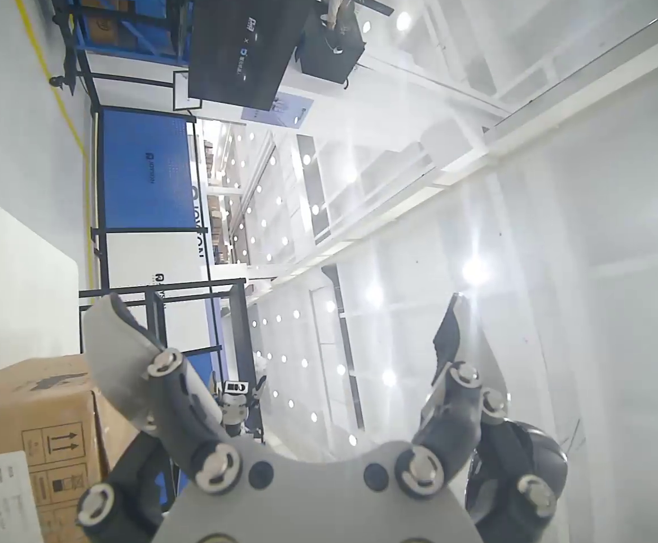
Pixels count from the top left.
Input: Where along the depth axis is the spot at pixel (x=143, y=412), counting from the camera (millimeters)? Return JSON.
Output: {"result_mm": 72}
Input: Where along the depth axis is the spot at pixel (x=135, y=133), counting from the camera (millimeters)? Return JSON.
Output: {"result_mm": 2964}
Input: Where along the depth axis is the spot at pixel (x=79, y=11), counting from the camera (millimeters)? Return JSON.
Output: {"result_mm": 1752}
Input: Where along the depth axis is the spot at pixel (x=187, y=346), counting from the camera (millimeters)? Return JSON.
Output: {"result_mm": 2775}
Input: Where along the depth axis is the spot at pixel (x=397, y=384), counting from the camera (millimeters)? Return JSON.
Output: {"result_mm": 4820}
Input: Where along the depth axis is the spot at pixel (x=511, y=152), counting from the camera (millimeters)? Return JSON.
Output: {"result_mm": 3064}
